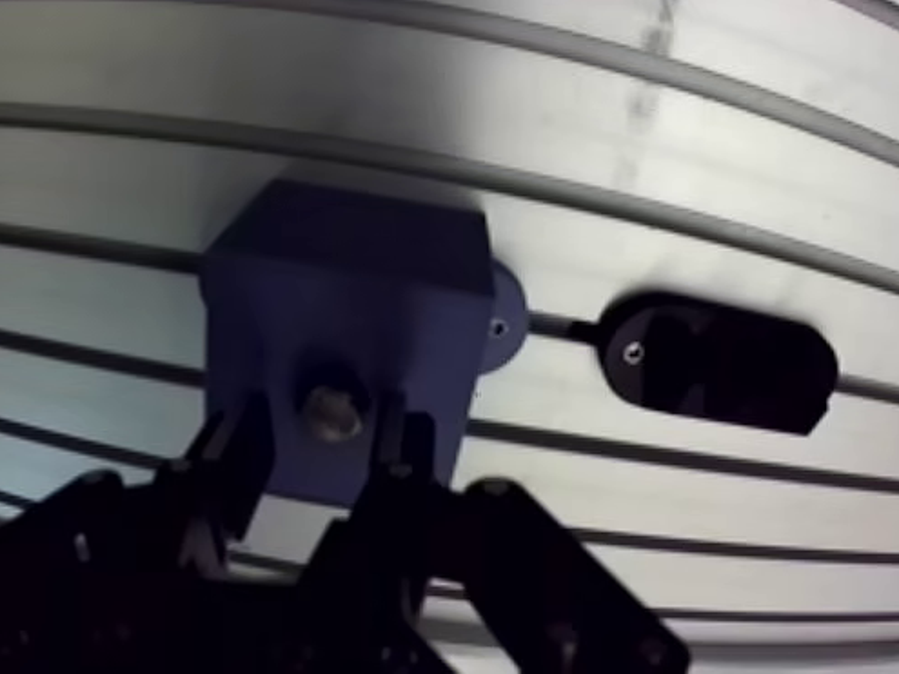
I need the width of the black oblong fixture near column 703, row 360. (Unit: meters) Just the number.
0.042
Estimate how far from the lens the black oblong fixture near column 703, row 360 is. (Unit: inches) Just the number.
9.6
